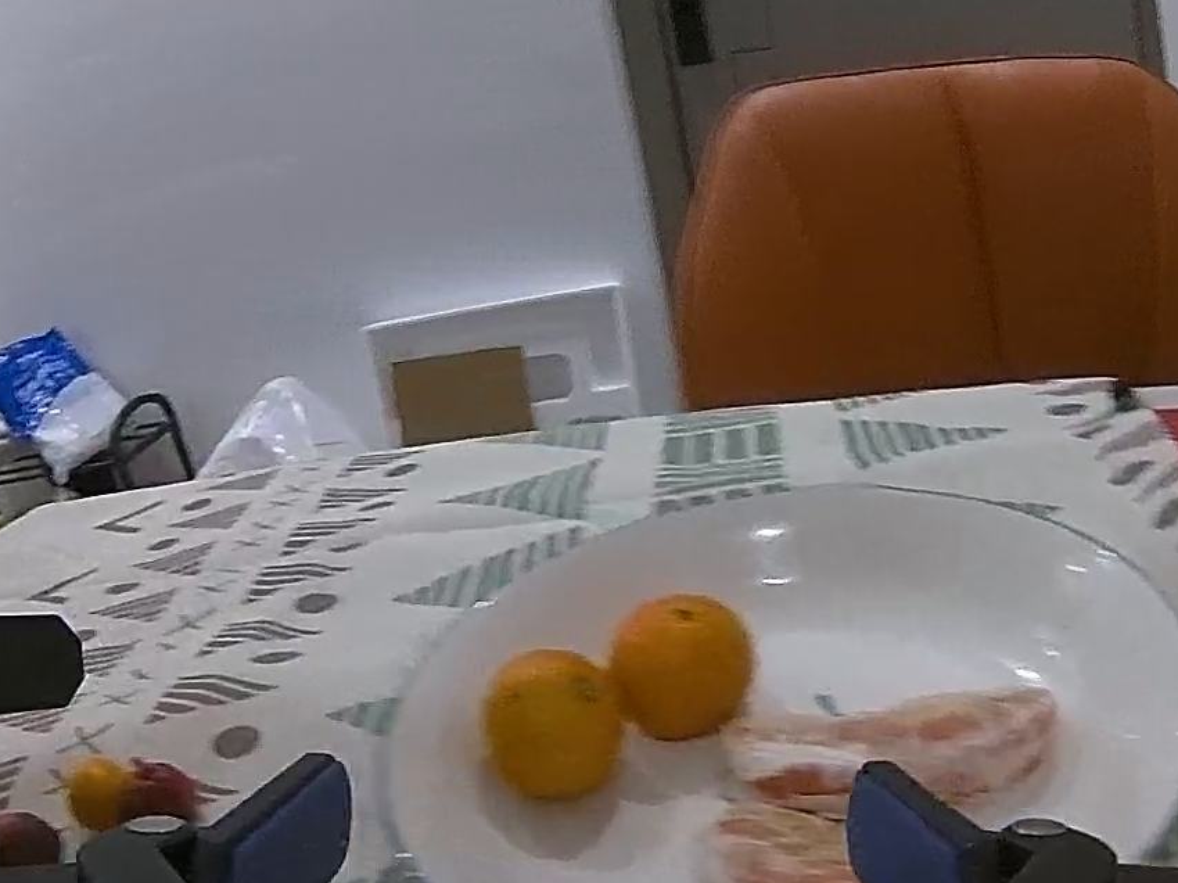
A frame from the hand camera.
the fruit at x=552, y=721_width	3.7 cm
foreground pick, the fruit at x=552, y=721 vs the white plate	the fruit
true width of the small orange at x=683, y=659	4.0 cm
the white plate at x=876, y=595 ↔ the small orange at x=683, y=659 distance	7.6 cm
